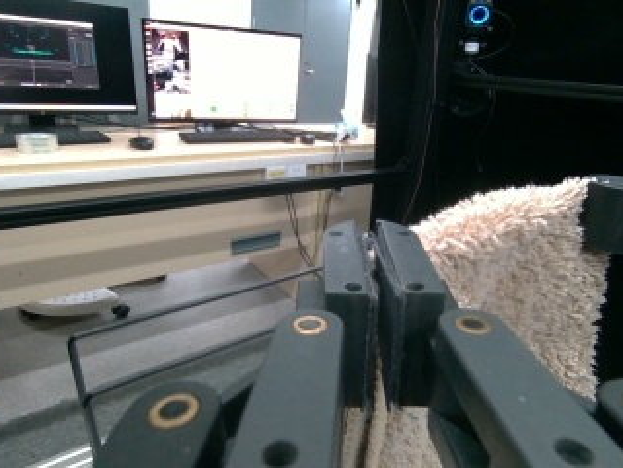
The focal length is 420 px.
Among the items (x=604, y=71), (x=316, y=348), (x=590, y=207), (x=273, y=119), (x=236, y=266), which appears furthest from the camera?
(x=236, y=266)

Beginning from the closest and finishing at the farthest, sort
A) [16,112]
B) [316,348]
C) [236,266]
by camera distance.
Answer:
[316,348]
[16,112]
[236,266]

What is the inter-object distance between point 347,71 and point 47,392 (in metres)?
3.20

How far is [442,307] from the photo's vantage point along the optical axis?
0.08 metres

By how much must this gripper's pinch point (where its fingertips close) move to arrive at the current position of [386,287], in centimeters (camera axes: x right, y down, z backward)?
(0.2, 0.3, 2.8)

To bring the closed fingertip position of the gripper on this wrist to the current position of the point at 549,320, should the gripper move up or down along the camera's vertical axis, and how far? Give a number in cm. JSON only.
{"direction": "down", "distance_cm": 2.7}

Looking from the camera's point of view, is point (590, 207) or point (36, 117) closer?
point (590, 207)

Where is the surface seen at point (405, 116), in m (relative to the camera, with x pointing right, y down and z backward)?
(0.318, -0.396, -1.413)

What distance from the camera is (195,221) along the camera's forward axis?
1464 mm

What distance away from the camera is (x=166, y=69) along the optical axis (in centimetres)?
154.4

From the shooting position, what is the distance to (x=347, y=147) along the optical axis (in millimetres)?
1668

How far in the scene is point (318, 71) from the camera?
11.490 feet

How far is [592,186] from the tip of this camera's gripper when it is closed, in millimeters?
101

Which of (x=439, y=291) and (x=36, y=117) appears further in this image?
(x=36, y=117)

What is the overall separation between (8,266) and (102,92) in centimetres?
67.0

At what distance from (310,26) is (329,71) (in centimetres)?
39.4

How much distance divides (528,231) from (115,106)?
5.448ft

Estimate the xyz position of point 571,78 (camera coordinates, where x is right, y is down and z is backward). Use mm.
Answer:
(718, -428, -1138)

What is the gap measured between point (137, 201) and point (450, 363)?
1.02 metres

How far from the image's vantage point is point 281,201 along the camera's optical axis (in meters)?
1.63

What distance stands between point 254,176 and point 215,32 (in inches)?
22.91

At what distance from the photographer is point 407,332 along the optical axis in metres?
0.08

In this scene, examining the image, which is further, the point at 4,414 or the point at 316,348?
the point at 4,414

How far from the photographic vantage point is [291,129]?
71.74 inches

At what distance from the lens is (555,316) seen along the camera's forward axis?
0.16 meters

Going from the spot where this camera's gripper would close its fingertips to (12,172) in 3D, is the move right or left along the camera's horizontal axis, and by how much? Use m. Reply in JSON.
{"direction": "left", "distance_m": 0.775}

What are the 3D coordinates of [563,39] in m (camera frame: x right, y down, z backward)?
(0.698, -0.537, -1.141)
